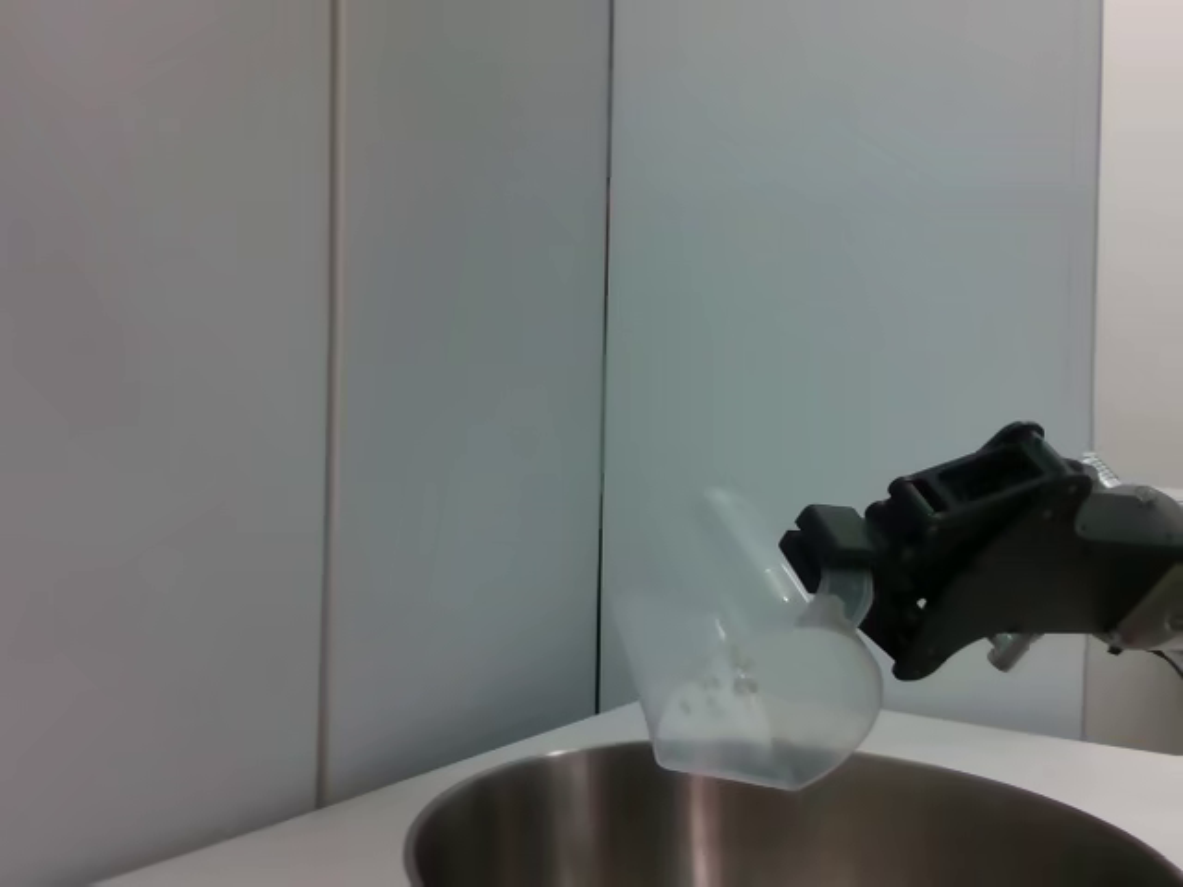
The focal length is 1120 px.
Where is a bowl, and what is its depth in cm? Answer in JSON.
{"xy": [557, 799], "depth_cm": 39.2}
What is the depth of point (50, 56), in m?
0.472
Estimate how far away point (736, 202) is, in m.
0.916
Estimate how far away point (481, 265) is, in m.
0.777
